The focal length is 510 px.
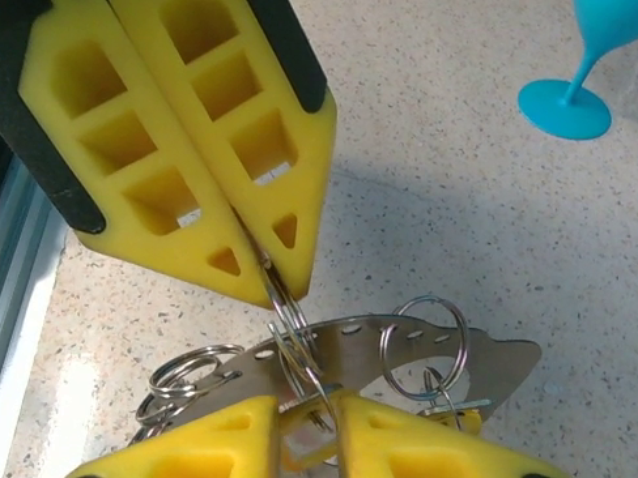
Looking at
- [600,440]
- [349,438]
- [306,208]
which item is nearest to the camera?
[349,438]

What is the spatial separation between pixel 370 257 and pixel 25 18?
0.263m

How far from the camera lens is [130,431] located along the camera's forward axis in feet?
0.833

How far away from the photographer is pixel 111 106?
83mm

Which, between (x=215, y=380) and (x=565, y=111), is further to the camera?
(x=565, y=111)

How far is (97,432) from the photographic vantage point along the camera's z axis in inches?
9.94

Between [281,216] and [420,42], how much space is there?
0.432 metres

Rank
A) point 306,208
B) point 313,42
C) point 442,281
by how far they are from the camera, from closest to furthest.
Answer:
point 306,208
point 442,281
point 313,42

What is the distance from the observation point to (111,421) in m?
0.256

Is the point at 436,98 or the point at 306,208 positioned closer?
the point at 306,208

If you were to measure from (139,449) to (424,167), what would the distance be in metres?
0.333

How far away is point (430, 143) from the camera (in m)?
0.393

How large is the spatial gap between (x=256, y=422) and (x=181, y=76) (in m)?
0.058

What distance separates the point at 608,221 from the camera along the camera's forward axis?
0.356m

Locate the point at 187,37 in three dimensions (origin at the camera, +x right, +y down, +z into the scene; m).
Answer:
(-0.023, -0.036, 0.089)

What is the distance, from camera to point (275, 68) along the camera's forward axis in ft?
0.288

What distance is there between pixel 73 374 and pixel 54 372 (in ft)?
0.035

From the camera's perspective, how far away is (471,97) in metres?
0.429

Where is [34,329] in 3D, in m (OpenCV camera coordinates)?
(-0.162, 0.052, 0.285)

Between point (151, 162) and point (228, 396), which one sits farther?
point (228, 396)

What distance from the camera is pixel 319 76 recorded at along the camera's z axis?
9.1cm

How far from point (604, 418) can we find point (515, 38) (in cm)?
35.8

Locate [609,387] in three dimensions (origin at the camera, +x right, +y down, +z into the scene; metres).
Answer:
(0.159, 0.081, 0.284)
